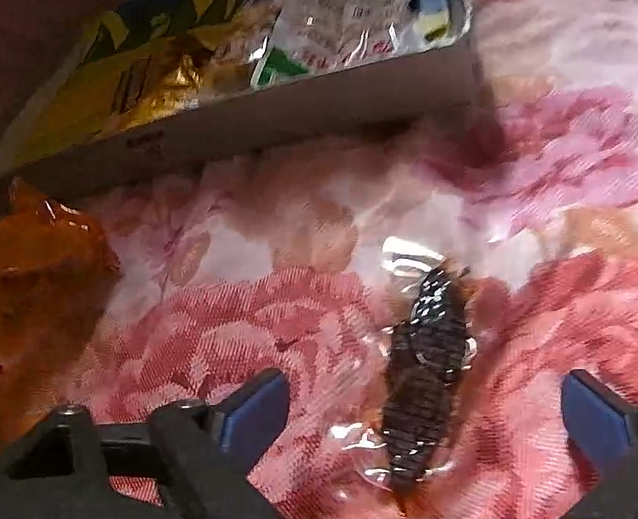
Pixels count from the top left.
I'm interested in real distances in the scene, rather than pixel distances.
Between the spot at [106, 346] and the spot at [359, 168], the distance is 141 millimeters.
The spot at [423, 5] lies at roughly 295 millimeters from the camera.
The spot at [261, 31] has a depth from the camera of 297 millimeters.
